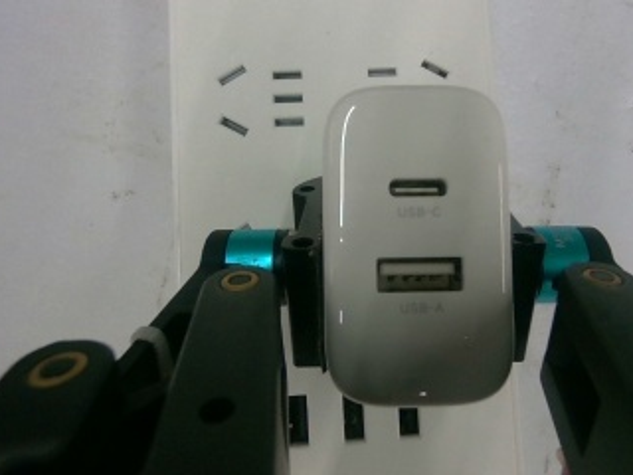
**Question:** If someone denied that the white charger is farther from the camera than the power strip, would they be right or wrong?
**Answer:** right

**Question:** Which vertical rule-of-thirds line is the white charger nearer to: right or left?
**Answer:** right

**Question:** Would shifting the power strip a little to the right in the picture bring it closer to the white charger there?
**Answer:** yes

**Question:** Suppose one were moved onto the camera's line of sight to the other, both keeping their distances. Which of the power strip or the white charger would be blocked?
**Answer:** the power strip

